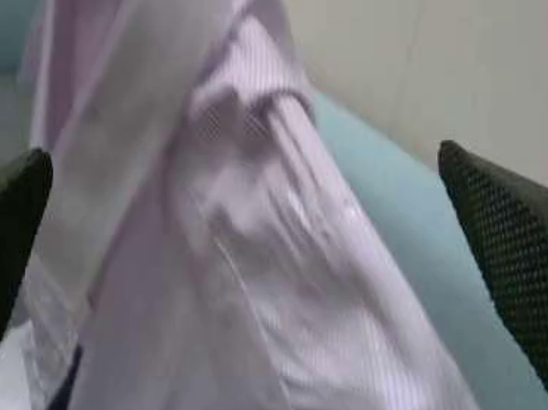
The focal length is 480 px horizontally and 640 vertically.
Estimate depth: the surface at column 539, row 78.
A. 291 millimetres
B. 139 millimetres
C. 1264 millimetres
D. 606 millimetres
D

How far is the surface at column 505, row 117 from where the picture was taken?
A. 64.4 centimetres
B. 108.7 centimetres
A

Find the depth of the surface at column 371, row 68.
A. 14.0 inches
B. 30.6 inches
B

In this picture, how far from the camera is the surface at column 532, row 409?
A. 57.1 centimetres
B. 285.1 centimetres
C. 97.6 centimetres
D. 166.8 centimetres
A

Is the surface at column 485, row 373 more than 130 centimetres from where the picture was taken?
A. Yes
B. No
B

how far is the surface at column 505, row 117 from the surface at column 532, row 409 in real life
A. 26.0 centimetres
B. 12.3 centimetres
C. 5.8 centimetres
A

